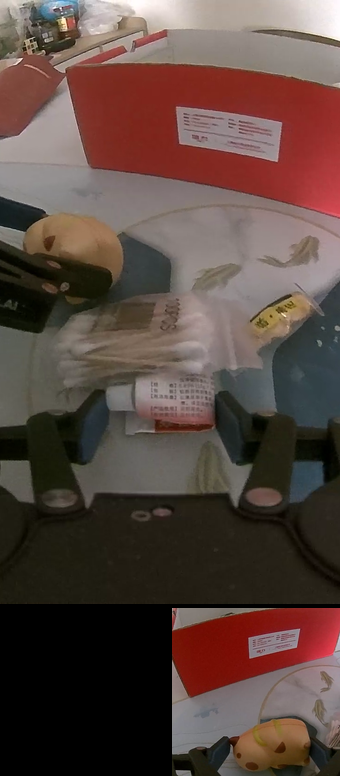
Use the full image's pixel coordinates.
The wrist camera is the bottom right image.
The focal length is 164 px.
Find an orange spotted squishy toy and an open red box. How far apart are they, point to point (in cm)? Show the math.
Orange spotted squishy toy: pixel (270, 751), depth ~ 13.0 cm
Open red box: pixel (227, 660), depth ~ 20.7 cm
Gap in the image plane ~ 11.1 cm
Depth gap = 20.7 - 13.0 = 7.7 cm
Distance = sqrt(gap in the image plane**2 + depth gap**2) = sqrt(11.1**2 + 7.7**2) = 13.5 cm
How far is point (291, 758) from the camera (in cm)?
13.1
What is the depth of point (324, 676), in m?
0.26
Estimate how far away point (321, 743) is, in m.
0.12
